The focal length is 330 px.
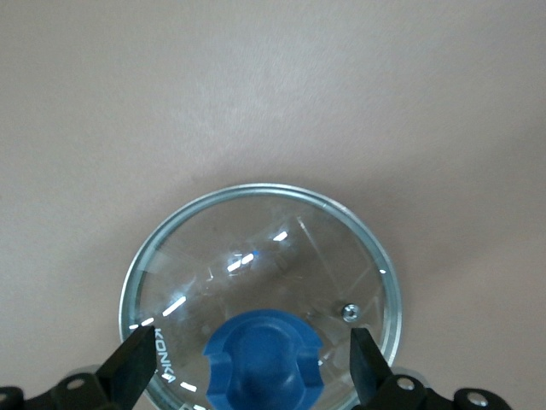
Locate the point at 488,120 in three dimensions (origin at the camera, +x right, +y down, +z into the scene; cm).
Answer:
(12.5, -5.2, 19.3)

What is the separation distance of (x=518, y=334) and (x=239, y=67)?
0.790 ft

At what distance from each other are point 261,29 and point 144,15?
2.50 inches

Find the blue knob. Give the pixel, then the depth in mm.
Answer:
(260, 363), 156 mm

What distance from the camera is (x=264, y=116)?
7.37 inches

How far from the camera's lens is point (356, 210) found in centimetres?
19.7

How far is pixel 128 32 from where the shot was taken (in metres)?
0.178

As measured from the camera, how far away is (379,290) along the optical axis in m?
0.201

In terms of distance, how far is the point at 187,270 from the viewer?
0.642 feet

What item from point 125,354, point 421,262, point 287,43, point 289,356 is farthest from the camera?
point 421,262

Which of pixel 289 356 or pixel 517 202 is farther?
pixel 517 202

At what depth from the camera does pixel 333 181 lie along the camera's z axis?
194mm

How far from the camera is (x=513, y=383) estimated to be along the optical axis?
218 mm

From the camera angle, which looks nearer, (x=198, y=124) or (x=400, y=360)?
(x=198, y=124)

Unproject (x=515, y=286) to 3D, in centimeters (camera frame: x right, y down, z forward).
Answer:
(15.3, 4.9, 20.8)

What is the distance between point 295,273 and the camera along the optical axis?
0.198 m

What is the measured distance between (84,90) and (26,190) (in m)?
0.067
